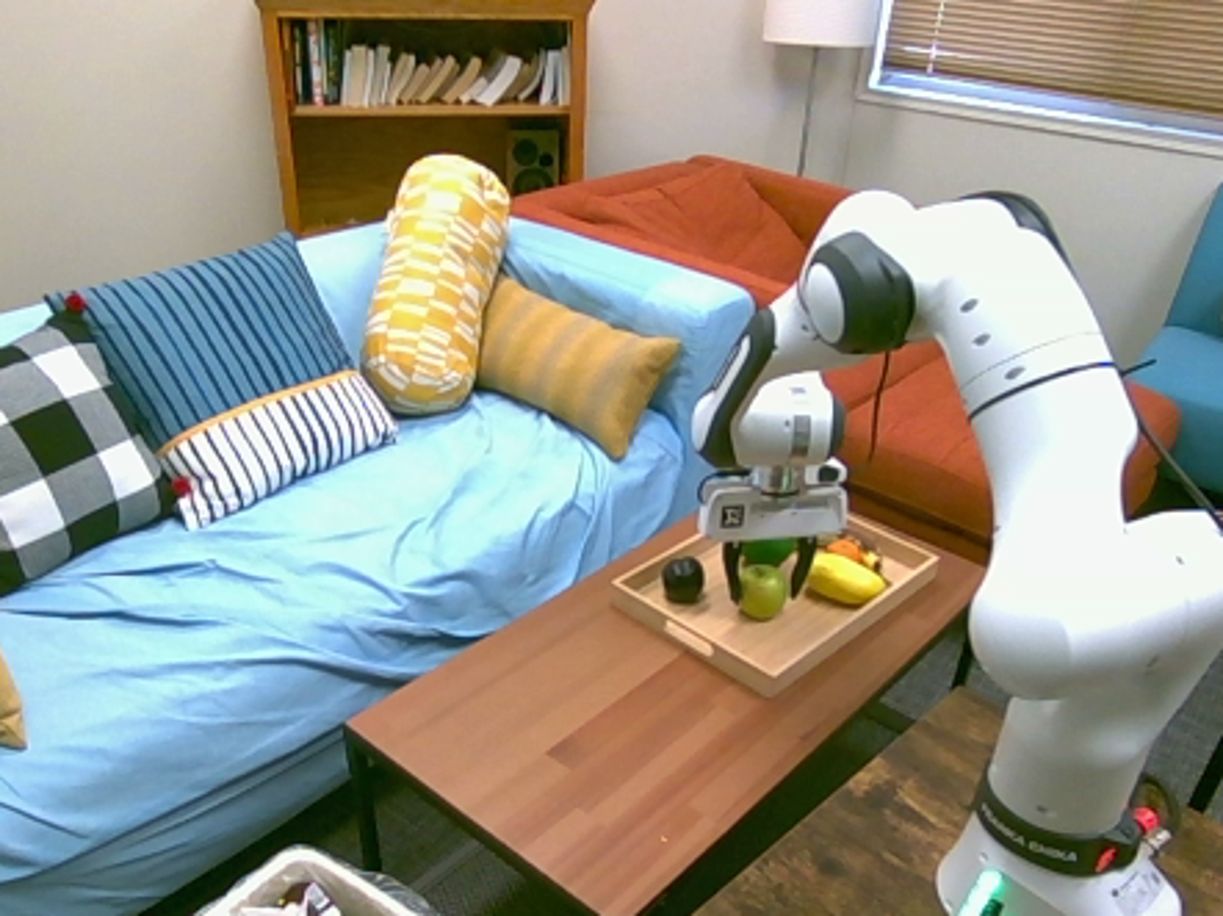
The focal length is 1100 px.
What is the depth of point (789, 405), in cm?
128.8
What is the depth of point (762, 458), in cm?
130.2
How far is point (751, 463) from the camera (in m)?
1.310
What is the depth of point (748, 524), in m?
1.454
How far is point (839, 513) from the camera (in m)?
1.470
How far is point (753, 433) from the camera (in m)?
1.279
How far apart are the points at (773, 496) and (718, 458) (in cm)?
16.4
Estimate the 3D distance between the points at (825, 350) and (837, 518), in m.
0.397
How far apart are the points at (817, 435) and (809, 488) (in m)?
0.157
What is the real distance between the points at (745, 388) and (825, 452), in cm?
16.0
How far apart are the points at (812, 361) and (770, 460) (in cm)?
18.9
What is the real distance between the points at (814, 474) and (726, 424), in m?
0.214
